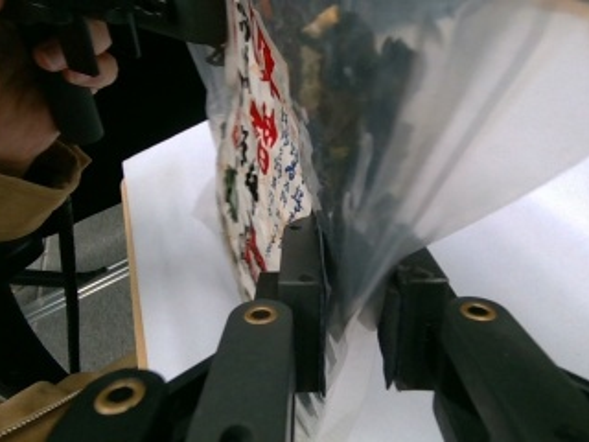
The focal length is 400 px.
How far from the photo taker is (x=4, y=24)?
0.206 meters

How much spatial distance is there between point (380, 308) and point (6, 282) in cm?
44.7

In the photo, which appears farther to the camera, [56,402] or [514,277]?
[56,402]

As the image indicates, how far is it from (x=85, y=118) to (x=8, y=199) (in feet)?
0.212

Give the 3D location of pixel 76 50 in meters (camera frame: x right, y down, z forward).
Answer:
(-0.099, -0.077, 0.184)

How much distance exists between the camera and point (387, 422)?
20.3cm

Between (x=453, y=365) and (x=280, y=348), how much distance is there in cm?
3.0

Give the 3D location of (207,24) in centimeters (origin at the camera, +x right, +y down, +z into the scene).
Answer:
(-3.4, -7.6, 15.7)

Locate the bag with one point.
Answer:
(335, 120)

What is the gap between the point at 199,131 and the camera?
465 mm

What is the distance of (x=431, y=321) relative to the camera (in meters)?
0.076

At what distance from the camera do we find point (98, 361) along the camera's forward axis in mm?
1171

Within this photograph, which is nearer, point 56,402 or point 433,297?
point 433,297

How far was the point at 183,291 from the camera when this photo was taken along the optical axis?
30.9 centimetres

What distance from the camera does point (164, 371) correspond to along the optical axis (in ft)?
0.876

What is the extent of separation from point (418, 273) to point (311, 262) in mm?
22

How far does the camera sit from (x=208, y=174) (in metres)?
0.403

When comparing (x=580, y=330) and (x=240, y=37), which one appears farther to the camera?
(x=580, y=330)
